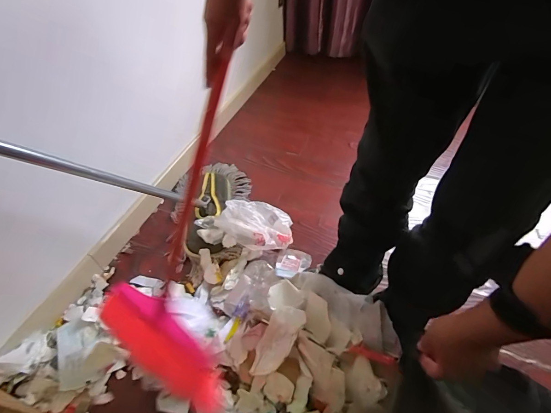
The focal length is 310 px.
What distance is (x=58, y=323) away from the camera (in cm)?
74.8

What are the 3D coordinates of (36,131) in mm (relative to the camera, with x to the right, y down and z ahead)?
(-594, -188, 746)

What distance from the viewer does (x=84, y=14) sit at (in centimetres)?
76.3

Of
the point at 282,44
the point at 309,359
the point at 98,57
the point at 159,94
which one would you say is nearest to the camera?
the point at 309,359

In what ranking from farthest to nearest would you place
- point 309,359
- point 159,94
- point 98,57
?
point 159,94
point 98,57
point 309,359

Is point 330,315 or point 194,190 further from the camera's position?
point 194,190

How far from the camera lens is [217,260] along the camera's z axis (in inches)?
33.54

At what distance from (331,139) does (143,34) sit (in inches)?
31.99

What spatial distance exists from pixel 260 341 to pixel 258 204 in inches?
14.72

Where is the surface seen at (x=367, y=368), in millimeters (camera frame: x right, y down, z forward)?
(167, 296, 571)

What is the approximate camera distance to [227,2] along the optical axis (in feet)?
1.332

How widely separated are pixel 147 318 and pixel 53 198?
42.4 cm

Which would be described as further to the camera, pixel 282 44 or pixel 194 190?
pixel 282 44

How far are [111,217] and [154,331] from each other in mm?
448

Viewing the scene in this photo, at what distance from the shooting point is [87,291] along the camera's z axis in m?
0.808

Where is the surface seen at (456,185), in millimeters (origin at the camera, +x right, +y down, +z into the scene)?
(253, -30, 432)

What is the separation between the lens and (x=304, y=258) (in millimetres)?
840

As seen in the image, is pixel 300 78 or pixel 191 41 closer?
pixel 191 41

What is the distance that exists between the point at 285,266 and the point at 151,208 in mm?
514

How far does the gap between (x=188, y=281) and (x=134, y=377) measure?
0.249 m

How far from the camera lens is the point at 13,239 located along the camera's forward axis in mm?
662

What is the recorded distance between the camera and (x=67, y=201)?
77.9 centimetres

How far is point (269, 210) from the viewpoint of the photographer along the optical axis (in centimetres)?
89.0
